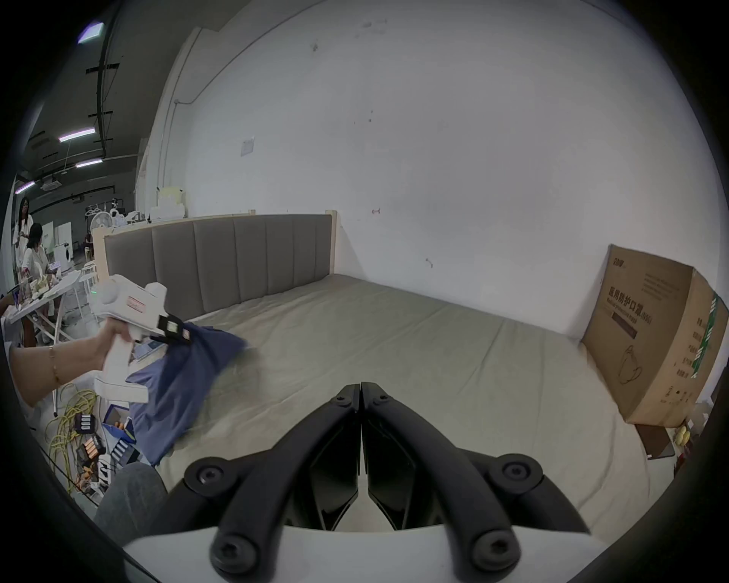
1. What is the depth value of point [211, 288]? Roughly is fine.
approximately 2ft
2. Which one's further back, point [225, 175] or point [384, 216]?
point [225, 175]
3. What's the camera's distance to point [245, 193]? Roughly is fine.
approximately 5ft
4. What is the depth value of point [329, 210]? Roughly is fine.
approximately 4ft
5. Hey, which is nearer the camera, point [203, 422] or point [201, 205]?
point [203, 422]
